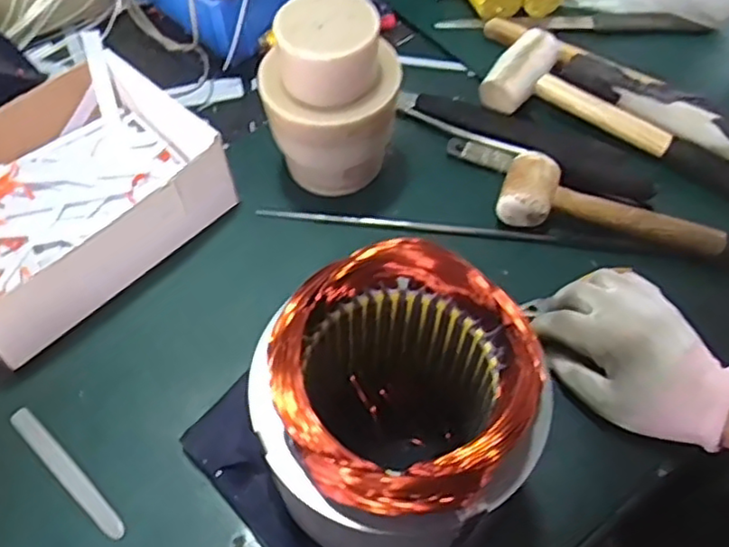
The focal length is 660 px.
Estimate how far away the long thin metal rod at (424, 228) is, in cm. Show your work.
Edge pixels: (255, 211), (559, 239)
Physical size parallel to the image plane ≈ 26.7 cm
Apparent size = √((559 - 255)² + (239 - 211)²) = 305 px
Depth = focal length · physical size / apparent size = 660 · 26.7 / 305 = 57.8 cm
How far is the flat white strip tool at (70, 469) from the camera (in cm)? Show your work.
Edge pixels: (16, 411), (121, 537)
Physical size parallel to the image plane ≈ 12.0 cm
Apparent size = √((121 - 16)² + (537 - 411)²) = 164 px
Depth = focal length · physical size / apparent size = 660 · 12.0 / 164 = 48.3 cm
